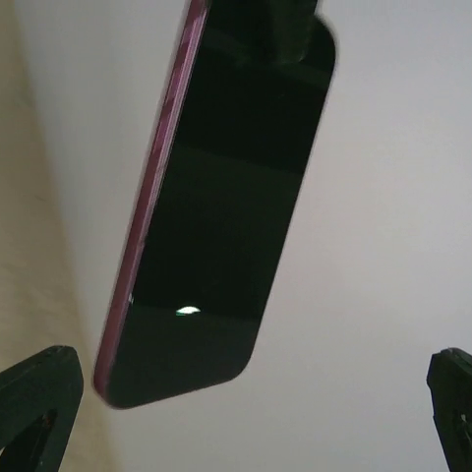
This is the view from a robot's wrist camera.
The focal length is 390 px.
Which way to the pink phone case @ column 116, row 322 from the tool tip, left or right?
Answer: Left.
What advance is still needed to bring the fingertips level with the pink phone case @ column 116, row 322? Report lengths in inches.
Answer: Approx. 0.6 inches.
